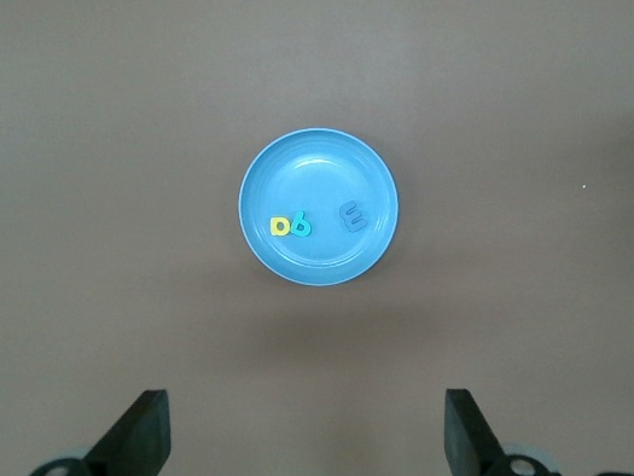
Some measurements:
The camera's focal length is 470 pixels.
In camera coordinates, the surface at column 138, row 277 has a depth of 25 in.
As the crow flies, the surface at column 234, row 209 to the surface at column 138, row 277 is 6 in.
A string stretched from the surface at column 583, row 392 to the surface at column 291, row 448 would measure 16 in.
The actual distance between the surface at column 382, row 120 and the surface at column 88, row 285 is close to 17 in.
